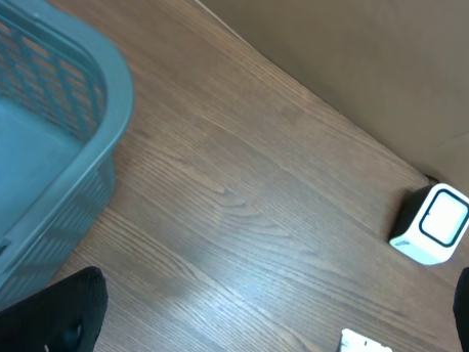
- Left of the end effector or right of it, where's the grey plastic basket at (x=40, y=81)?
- Should be left.
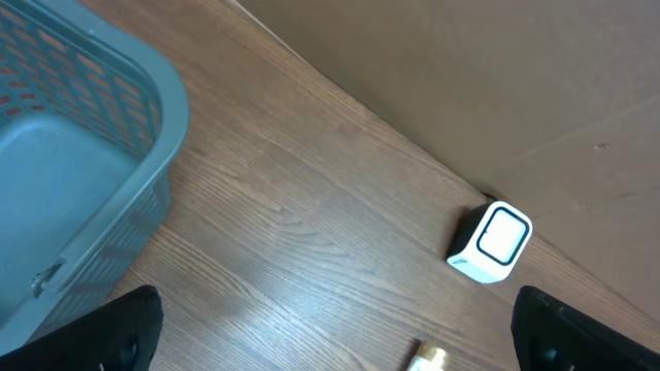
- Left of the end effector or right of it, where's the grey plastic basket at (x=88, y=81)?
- Should be left.
